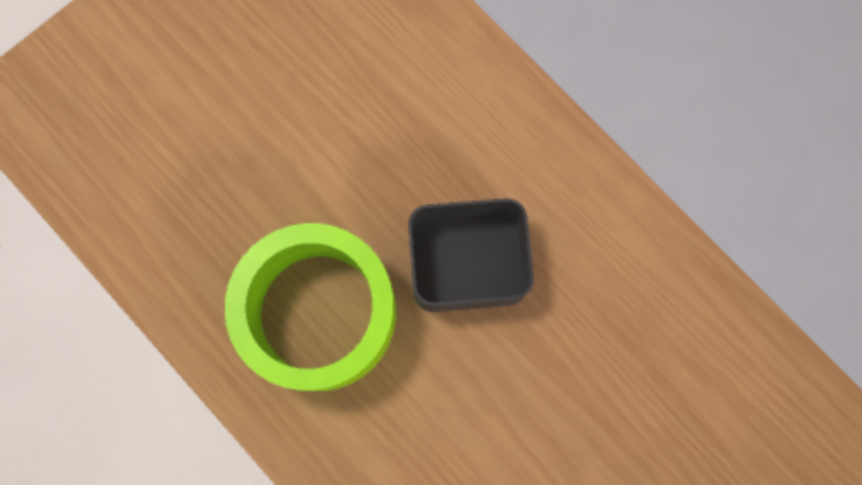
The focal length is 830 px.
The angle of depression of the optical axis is 79°.
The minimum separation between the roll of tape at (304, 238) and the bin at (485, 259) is 0.013 m.
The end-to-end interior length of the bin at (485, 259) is 0.071 m.
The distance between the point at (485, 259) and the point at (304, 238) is 0.123 m.
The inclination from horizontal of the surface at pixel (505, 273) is 0°.
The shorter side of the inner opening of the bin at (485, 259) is 0.060 m.
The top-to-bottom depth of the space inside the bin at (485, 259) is 0.035 m.
